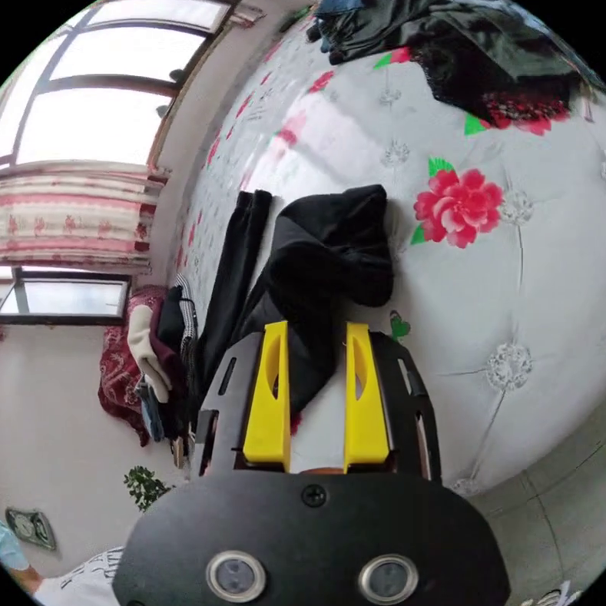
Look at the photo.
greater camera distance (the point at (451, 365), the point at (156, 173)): The point at (156, 173)
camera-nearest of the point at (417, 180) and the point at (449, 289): The point at (449, 289)
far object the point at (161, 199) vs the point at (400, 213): The point at (161, 199)
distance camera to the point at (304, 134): 32.5 cm
